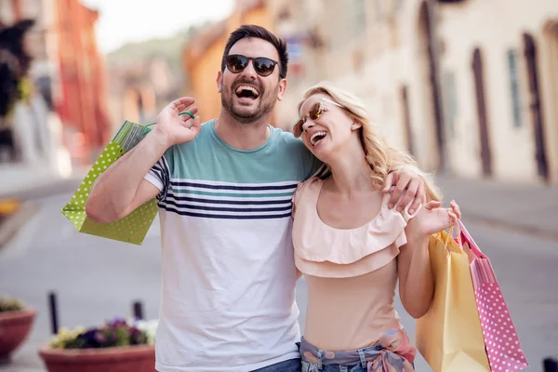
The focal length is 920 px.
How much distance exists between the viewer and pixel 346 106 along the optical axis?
3.38 m

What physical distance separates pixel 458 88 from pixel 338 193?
22.6 metres

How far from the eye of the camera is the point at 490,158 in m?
23.5

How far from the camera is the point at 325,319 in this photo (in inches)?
128

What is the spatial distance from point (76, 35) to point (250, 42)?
2966 inches

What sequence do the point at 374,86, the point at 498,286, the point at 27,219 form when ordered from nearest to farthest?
the point at 498,286 → the point at 27,219 → the point at 374,86

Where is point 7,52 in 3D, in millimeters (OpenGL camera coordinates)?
(-2798, 1377, -9523)

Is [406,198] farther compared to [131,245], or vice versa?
[131,245]

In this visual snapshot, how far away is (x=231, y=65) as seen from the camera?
138 inches

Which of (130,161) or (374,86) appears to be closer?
(130,161)

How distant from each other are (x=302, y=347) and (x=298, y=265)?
0.30 metres

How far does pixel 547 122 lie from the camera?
1962 centimetres

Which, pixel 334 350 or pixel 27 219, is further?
pixel 27 219

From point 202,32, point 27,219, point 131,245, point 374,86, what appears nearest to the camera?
point 131,245

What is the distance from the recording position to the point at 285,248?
3455mm

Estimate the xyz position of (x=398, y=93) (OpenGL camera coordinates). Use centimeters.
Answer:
(400, 310, -3091)

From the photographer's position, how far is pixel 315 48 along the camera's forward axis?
40.1 metres

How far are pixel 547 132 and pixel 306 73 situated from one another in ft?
76.4

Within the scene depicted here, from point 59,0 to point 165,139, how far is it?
233 ft

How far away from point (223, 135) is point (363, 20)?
31082 millimetres

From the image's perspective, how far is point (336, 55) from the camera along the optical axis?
124ft

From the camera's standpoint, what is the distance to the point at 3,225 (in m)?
25.7

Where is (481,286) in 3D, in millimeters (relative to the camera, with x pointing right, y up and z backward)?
(680, -339, -3104)
